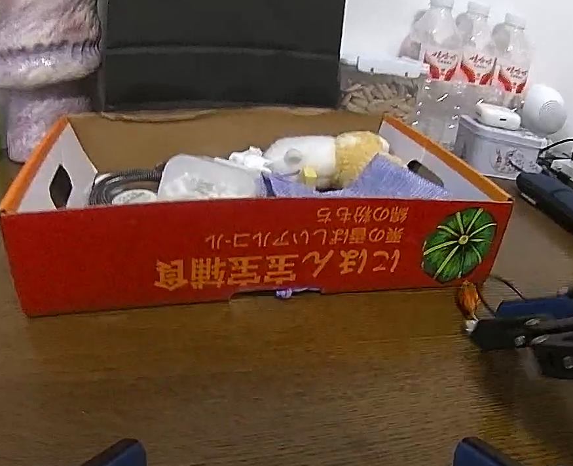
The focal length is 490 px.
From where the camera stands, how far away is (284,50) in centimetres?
50.4

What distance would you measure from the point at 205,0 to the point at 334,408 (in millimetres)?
424

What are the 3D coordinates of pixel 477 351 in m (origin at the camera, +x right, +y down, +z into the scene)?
(0.115, 0.068, 0.272)

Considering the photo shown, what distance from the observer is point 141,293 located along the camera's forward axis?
275mm

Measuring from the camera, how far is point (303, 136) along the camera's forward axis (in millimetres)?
452

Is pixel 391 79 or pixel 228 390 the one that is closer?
pixel 228 390

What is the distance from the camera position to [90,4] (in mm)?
464

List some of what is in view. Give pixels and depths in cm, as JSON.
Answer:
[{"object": "red cardboard box", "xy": [253, 264], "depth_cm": 28.4}, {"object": "purple vase", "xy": [44, 48], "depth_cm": 44.0}]

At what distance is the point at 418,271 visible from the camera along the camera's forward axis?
0.32 metres

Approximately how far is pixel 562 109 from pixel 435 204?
0.49 metres

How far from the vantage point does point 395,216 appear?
28.9 centimetres

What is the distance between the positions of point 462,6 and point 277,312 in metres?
0.55

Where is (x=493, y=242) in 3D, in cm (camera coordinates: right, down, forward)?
(14.4, 0.3, 32.1)

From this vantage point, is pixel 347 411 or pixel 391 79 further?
pixel 391 79

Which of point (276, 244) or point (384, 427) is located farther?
point (276, 244)

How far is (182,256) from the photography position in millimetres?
269

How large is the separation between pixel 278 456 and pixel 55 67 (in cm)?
44.6

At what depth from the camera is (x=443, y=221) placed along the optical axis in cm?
30.0
